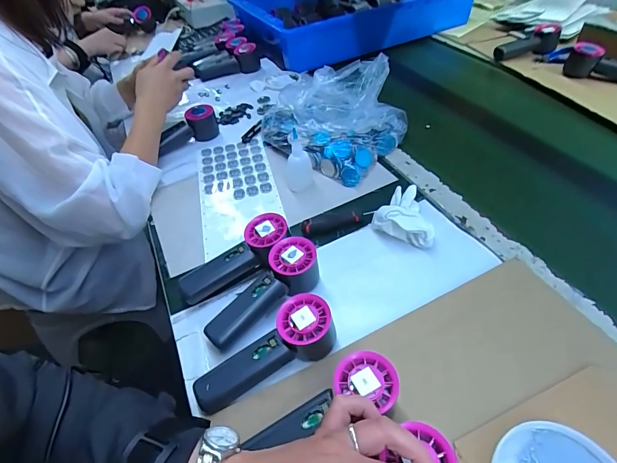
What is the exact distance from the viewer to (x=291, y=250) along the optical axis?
0.440m

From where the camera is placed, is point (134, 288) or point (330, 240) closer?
point (330, 240)

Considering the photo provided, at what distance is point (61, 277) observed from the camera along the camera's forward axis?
2.235 feet

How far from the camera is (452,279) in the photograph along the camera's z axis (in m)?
0.441

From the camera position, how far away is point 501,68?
34.71 inches

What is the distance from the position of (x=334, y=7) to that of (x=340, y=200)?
0.881 metres

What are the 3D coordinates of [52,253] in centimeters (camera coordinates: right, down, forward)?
(-45.4, 4.0, 64.6)

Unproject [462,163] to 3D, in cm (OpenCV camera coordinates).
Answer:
(33.0, -14.4, 77.9)

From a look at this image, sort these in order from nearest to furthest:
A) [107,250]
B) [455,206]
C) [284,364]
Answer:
[284,364] → [455,206] → [107,250]

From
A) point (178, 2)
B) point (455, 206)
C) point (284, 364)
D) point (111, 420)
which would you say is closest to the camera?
point (111, 420)

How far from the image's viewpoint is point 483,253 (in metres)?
0.468

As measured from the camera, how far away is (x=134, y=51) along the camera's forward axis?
1.132 metres

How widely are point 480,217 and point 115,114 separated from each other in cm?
80.9

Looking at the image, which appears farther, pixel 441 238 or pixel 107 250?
pixel 107 250

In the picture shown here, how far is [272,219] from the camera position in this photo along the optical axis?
1.593 feet

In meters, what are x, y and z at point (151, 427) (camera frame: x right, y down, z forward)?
(-0.122, 0.152, 0.283)

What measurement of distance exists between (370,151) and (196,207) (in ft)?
1.093

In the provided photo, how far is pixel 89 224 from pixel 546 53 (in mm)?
1040

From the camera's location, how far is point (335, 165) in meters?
0.604

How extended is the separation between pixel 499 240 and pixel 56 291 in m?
0.763

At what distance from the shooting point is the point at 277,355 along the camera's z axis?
0.372 m

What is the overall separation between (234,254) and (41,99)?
348mm

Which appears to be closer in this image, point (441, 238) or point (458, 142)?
point (441, 238)
